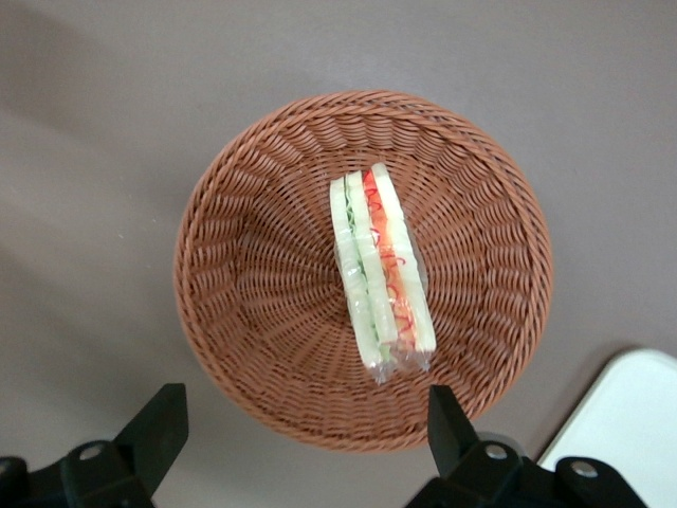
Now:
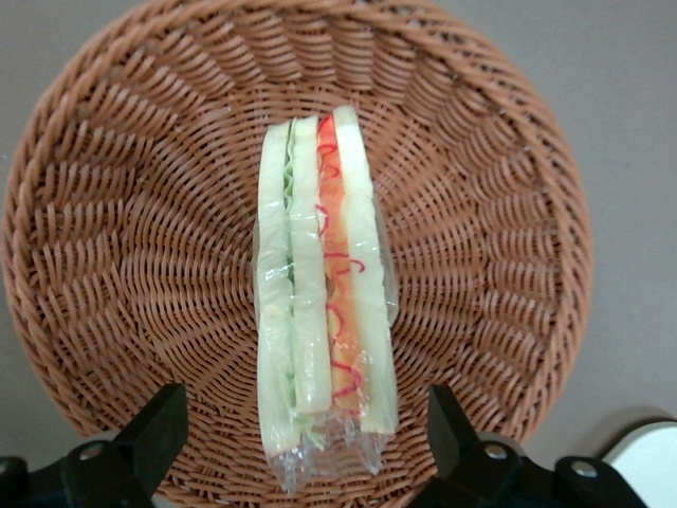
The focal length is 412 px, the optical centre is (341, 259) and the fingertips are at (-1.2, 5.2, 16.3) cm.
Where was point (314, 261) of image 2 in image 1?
[375, 261]
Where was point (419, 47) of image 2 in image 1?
[420, 125]
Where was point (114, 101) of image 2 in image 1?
[236, 180]
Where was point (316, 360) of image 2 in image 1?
[386, 314]
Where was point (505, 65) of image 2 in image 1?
[475, 130]
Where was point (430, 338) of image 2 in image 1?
[452, 307]
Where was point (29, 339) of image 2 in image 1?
[193, 335]
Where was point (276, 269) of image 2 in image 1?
[354, 269]
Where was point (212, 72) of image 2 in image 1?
[290, 152]
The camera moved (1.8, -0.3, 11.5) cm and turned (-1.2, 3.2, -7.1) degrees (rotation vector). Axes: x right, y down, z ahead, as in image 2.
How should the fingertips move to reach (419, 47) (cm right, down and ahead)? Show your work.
Match in image 1: (420, 125)
Lens distortion: small
Corrected for the turn = (420, 125) rotated by (1.2, -3.2, 7.1) degrees = (413, 126)
Parallax in y = 126 - 47 = 79 px
Pixels from centre = 126 - 259 = -133 px
Depth = (focal length * move down - pixels from centre * move ahead) / parallax = (412 * (-0.3) - (-133) * 11.5) / 79 = (-123.6 - (-1529.5)) / 79 = 1405.9 / 79 = 17.8 cm
Right of the camera = (x - centre x) * depth / focal length = (419 - 341) * 17.8 / 412 = 3.4 cm
Down from the camera = (y - centre y) * depth / focal length = (47 - 259) * 17.8 / 412 = -9.2 cm
From the fingertips = (right, down, depth) - fingertips = (3.4, -9.2, 17.8) - (-1.2, 5.2, 16.3) = (4.6, -14.4, 1.5) cm
Between the fingers? no
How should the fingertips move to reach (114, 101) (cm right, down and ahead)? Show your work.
Match in image 1: (236, 180)
Lens distortion: small
Corrected for the turn = (236, 180) rotated by (1.2, -3.2, 7.1) degrees = (222, 156)
Parallax in x = 222 - 114 = 108 px
Pixels from centre = 222 - 341 = -119 px
Depth = (focal length * move right - pixels from centre * move ahead) / parallax = (412 * 1.8 - (-119) * 11.5) / 108 = (741.6 - (-1368.5)) / 108 = 2110.1 / 108 = 19.5 cm
Right of the camera = (x - centre x) * depth / focal length = (114 - 341) * 19.5 / 412 = -10.7 cm
Down from the camera = (y - centre y) * depth / focal length = (101 - 259) * 19.5 / 412 = -7.5 cm
From the fingertips = (right, down, depth) - fingertips = (-10.7, -7.5, 19.5) - (-1.2, 5.2, 16.3) = (-9.5, -12.7, 3.2) cm
Between the fingers? no
